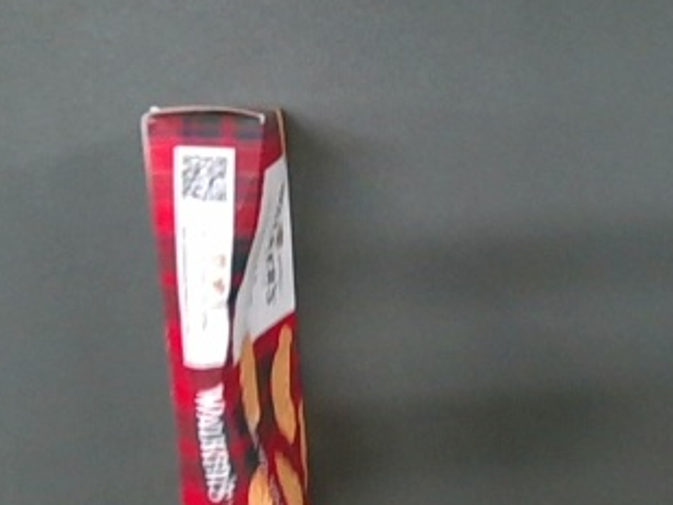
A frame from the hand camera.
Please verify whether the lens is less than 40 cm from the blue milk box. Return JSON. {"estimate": null}
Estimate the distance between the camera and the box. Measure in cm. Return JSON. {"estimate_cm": 29.7}
